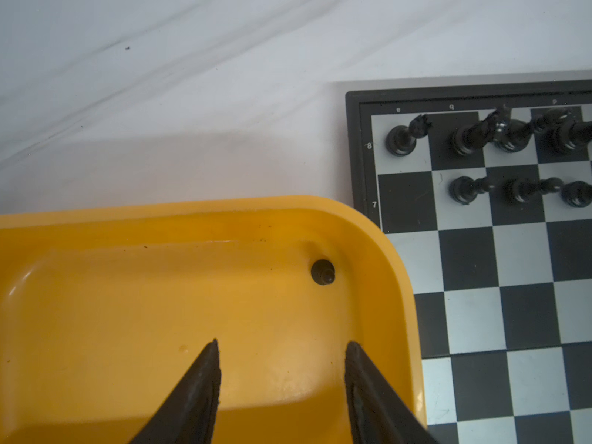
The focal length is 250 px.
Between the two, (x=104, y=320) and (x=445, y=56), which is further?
(x=445, y=56)

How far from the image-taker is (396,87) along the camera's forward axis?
186 mm

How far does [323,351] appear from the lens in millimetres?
168

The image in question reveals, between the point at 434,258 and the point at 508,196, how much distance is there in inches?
2.43

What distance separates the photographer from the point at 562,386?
16.5 cm

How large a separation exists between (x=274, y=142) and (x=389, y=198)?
3.35 inches

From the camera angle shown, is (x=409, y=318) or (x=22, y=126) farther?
(x=22, y=126)

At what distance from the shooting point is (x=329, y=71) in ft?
0.597

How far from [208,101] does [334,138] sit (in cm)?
9.3

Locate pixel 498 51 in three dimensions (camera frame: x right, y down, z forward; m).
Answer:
(0.153, -0.121, 0.195)

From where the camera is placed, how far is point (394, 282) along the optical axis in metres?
0.114

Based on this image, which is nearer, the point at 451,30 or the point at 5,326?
the point at 5,326

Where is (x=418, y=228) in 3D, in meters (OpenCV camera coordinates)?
(0.077, 0.004, 0.161)

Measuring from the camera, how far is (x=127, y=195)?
0.165 m

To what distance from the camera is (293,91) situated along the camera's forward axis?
7.04 inches

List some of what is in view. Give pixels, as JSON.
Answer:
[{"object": "yellow tray", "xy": [162, 207]}]

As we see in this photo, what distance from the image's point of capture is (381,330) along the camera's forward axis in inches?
5.26

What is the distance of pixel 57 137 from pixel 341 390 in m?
0.251
